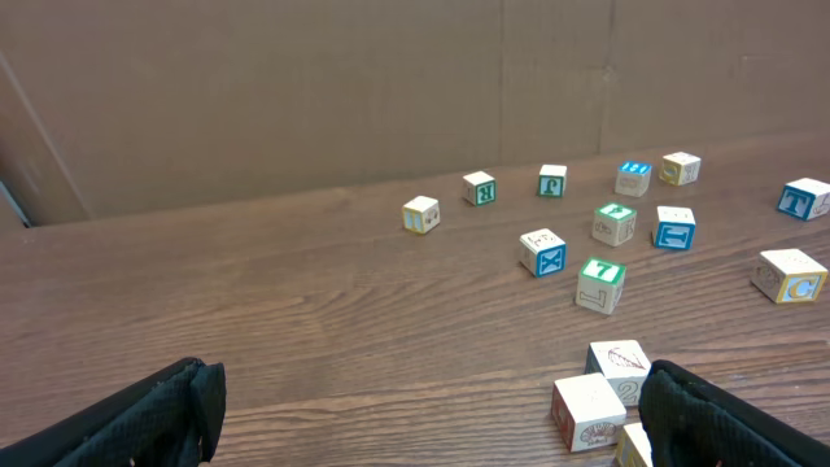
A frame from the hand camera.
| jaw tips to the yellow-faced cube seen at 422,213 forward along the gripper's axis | 354mm |
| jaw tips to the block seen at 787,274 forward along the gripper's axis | 200mm |
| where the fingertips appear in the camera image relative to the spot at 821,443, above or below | above |
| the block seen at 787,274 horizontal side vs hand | right |
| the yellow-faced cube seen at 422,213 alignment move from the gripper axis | right: 6mm / down: 110mm |
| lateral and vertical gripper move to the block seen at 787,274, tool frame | right: 280mm / down: 93mm |
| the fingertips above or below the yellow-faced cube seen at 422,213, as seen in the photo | below |
